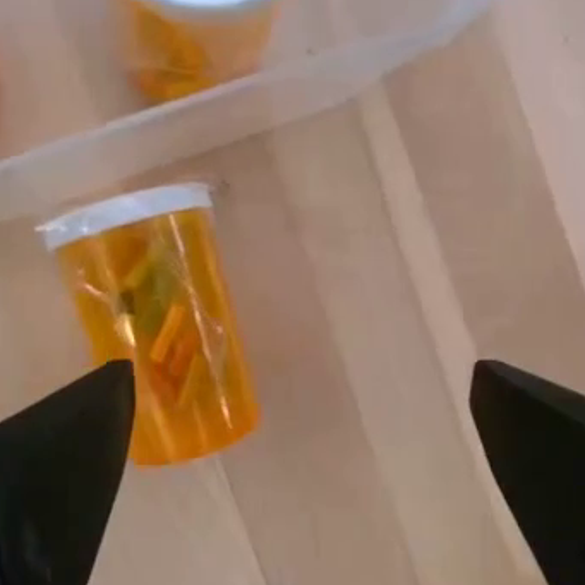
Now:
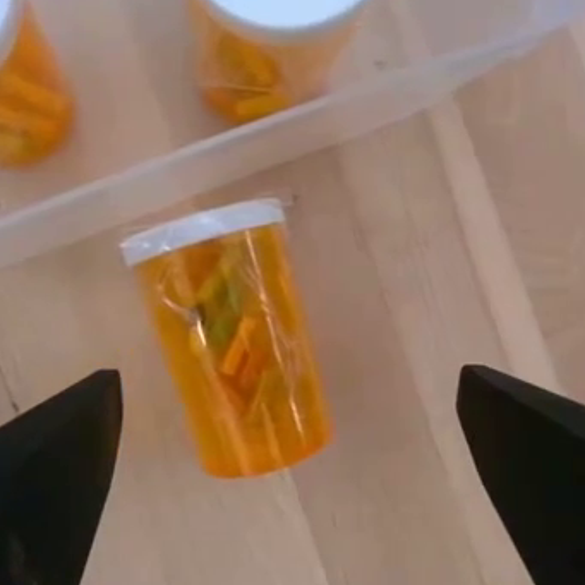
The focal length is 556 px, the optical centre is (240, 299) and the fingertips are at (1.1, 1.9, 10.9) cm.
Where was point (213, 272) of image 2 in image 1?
[142, 259]
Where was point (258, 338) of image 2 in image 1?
[186, 326]
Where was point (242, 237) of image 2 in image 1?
[166, 221]
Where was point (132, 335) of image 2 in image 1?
[56, 323]
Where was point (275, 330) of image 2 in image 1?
[200, 315]
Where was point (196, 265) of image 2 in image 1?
[121, 250]
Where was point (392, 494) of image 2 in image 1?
[322, 479]
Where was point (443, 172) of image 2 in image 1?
[371, 161]
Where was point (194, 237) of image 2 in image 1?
[116, 220]
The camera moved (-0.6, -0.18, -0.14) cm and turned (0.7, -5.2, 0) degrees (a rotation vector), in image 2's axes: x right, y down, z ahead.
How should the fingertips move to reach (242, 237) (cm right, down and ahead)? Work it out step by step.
In image 1: (166, 221)
Lens distortion: small
Corrected for the turn = (166, 221) rotated by (-0.7, 5.2, 0) degrees = (217, 229)
Disparity in x = 217 − 242 = -25 px
Pixels from centre = 217 − 240 = -23 px
Depth = (focal length × move right − pixels from centre × move ahead) / disparity = (556 × (-0.6) − (-23) × (-0.14)) / (-25) = (-333.6 − 3.22) / (-25) = -336.82 / (-25) = 13.5 cm
Right of the camera = (x − centre x) × depth / focal length = (242 − 240) × 13.5 / 556 = 0.0 cm
Down from the camera = (y − centre y) × depth / focal length = (237 − 299) × 13.5 / 556 = -1.5 cm
Offset = (right, down, depth) − fingertips = (0.0, -1.5, 13.5) − (1.1, 1.9, 10.9) = (-1.1, -3.4, 2.6) cm
Between the fingers? no
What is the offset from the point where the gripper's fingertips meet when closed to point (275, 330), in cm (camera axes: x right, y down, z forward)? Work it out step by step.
In image 1: (200, 315)
Lens distortion: small
Corrected for the turn = (200, 315) rotated by (-0.7, 5.2, 0) degrees = (251, 322)
Disparity in x = 251 − 275 = -24 px
Pixels from centre = 251 − 240 = 11 px
Depth = (focal length × move right − pixels from centre × move ahead) / disparity = (556 × (-0.6) − 11 × (-0.14)) / (-24) = (-333.6 − (-1.54)) / (-24) = -332.06 / (-24) = 13.8 cm
Right of the camera = (x − centre x) × depth / focal length = (275 − 240) × 13.8 / 556 = 0.9 cm
Down from the camera = (y − centre y) × depth / focal length = (330 − 299) × 13.8 / 556 = 0.8 cm
Offset = (right, down, depth) − fingertips = (0.9, 0.8, 13.8) − (1.1, 1.9, 10.9) = (-0.2, -1.1, 2.9) cm
Between the fingers? no
